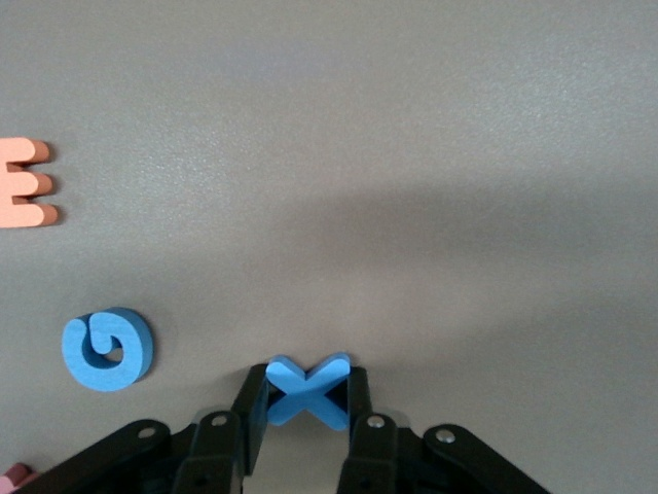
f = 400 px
foreground pick, point (134, 426) vs point (479, 477):
Point (479, 477)
depth of point (245, 358):
157mm
point (574, 398) or point (426, 460) nearer camera:
Point (426, 460)
